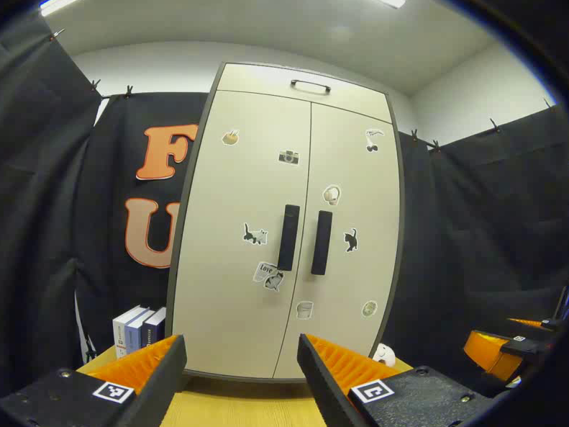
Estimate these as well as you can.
closer one? the surface at (429, 311) / the shoe cabinet @ (281, 222)
Answer: The shoe cabinet @ (281, 222).
From the dark pull handle @ (310, 86), how far is the shoe cabinet @ (281, 222) (centimetres)?
Answer: 43.6 cm.
At what distance from the camera does the dark pull handle @ (310, 86) appear (centimetres)?
Answer: 54.7 cm.
Tell me how far it is between the surface at (192, 63) and the surface at (363, 169). I need it in centimetres.
Answer: 116.7 cm.
How far does the camera sit from the surface at (192, 63) (centimetres)?
Answer: 96.3 cm.
Next: the surface at (238, 64) or the surface at (157, 339), which is closer to the camera?
Answer: The surface at (157, 339).
Is the surface at (340, 378) more than 5 cm from where the picture was taken?
Answer: Yes.
Compute the depth of the surface at (363, 169) in camera coordinates. I need it in centimetres.
Answer: 53.2 cm.
